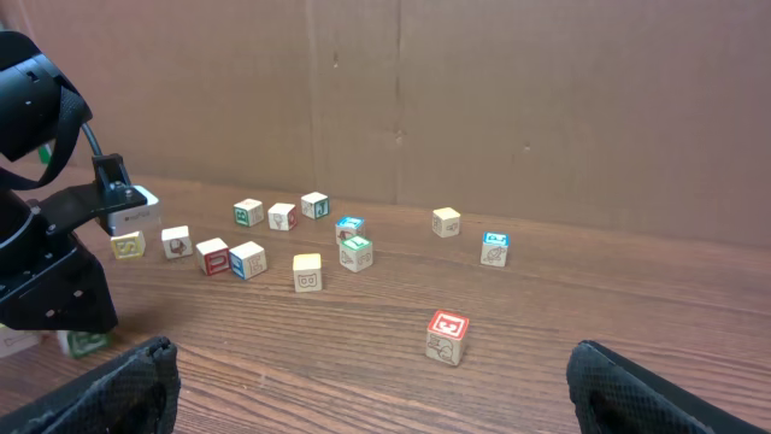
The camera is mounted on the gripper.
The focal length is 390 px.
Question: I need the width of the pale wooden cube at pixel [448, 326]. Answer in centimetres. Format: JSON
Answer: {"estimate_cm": 3.1}

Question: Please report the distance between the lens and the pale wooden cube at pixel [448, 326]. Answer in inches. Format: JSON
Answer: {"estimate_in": 13.2}

